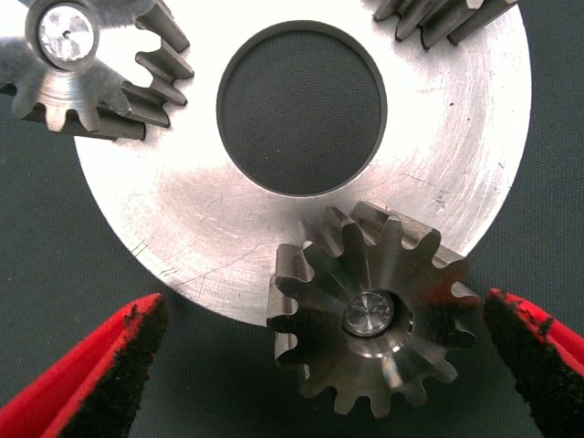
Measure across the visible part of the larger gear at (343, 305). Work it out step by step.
True span ~ 5.0 cm
Edges: (270, 291), (468, 331)
Span in the image = sqrt((468 - 270)**2 + (331 - 291)**2) = 202 px
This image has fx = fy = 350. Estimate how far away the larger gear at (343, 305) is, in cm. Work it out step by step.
Depth = focal length * true span / span in the image = 350 * 5.0 / 202 = 8.7 cm
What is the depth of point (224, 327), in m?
0.119
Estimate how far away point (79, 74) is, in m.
0.077
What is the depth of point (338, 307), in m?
0.082
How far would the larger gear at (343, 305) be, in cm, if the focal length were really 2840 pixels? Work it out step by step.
Depth = focal length * true span / span in the image = 2840 * 5.0 / 202 = 70.3 cm
